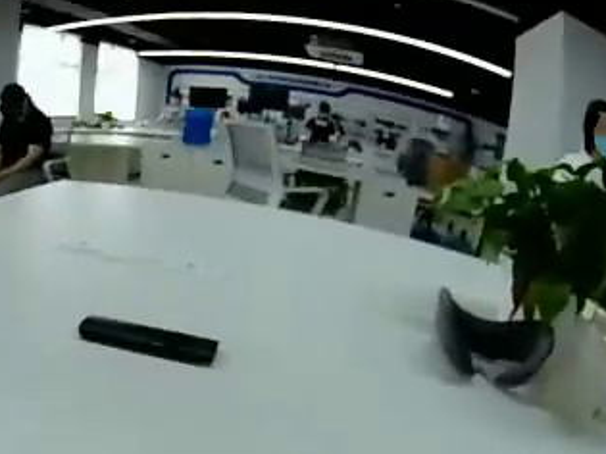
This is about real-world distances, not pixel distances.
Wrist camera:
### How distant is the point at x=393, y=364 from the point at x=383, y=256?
About 0.46 meters

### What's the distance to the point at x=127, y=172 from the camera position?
About 3.05 meters

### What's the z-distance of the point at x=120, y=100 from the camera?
About 5.19 meters

